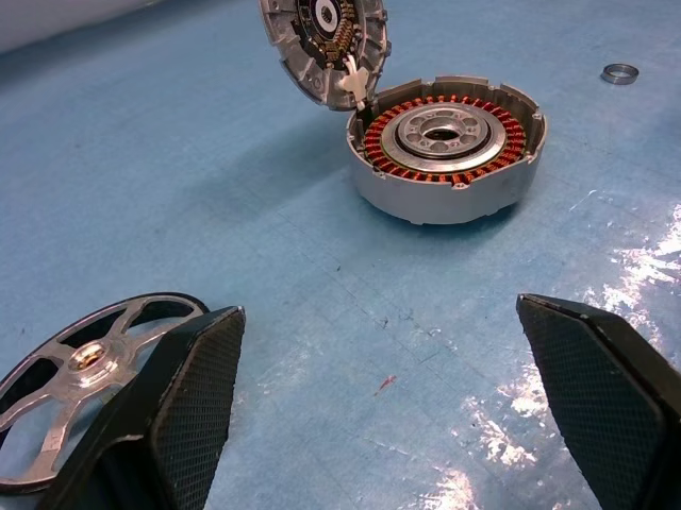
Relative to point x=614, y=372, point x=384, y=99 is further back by 164 mm.
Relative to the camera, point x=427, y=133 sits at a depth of 217 mm.
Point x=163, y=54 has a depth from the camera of 371 mm.
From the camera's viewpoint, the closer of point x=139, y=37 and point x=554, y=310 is point x=554, y=310.
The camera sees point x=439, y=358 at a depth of 165 mm.
